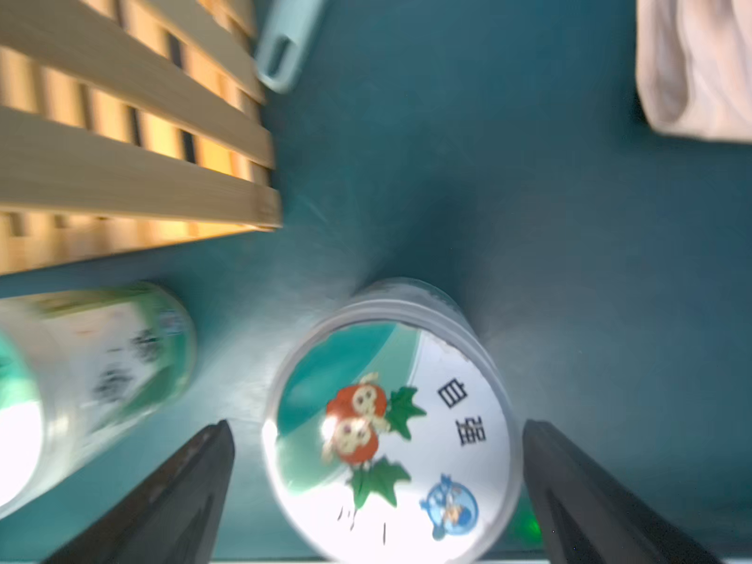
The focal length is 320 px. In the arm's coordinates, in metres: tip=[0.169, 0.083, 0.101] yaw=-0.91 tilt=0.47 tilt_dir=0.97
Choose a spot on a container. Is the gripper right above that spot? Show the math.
Container: pixel (390, 439)
Where the gripper would land: (372, 445)
Offset right in the picture ~ 0.005 m
Offset up in the picture ~ 0.004 m
Picture right, in the arm's axes = (cos(yaw), sin(yaw)) = (cos(-0.91), sin(-0.91)) = (0.614, -0.790)
Picture up, in the arm's axes = (-sin(yaw), cos(yaw)) = (0.790, 0.614)
Move = offset right * picture right + offset up * picture up = 0.005 * (0.614, -0.790) + 0.004 * (0.790, 0.614) = (0.006, -0.001) m
Goal = tip + move = (0.169, 0.083) + (0.006, -0.001) = (0.175, 0.082) m
Distance to move = sqrt(0.006**2 + (-0.001)**2) = 0.006 m
Lined up (within 0.02 m)? 0.006 < 0.02, so yes
